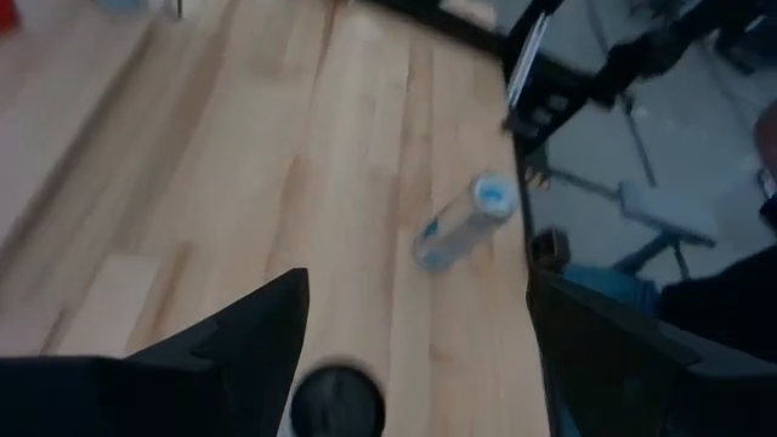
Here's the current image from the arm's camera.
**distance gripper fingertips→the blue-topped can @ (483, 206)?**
27.1 centimetres.

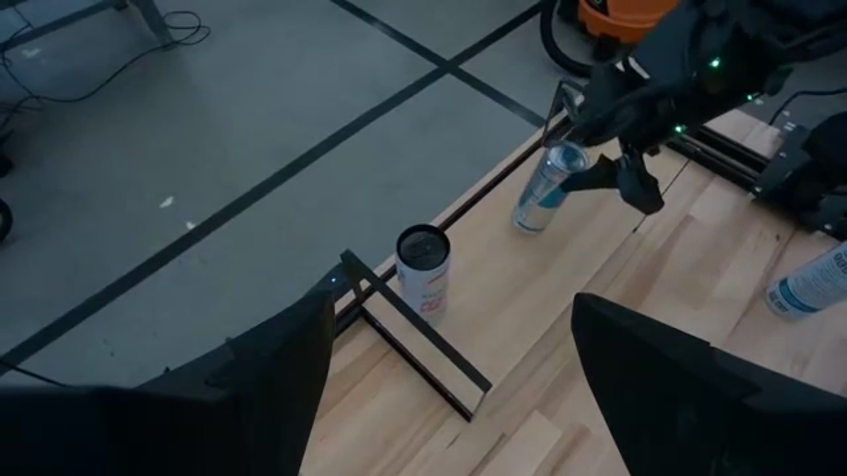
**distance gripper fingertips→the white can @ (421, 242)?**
32.8 centimetres.

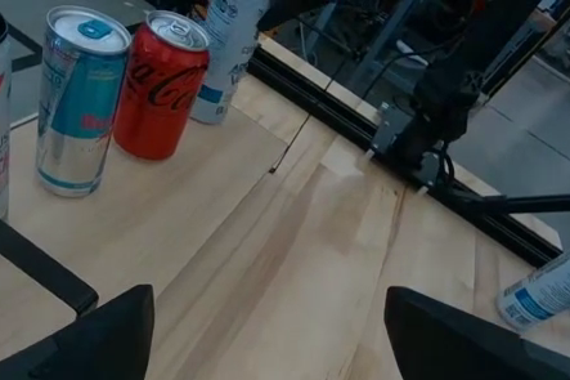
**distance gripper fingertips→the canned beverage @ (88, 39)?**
23.1 centimetres.

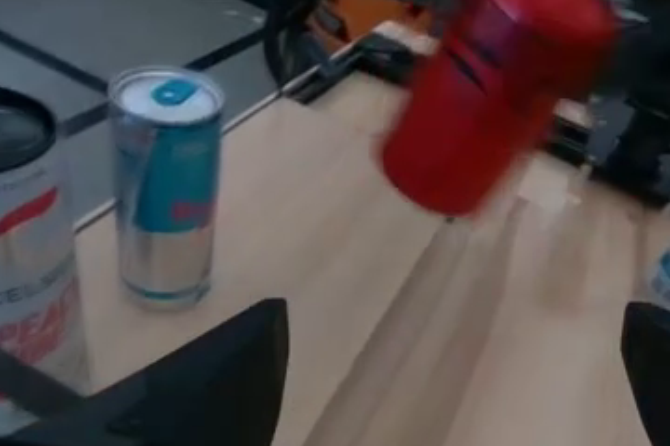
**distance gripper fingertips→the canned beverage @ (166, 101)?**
23.6 centimetres.

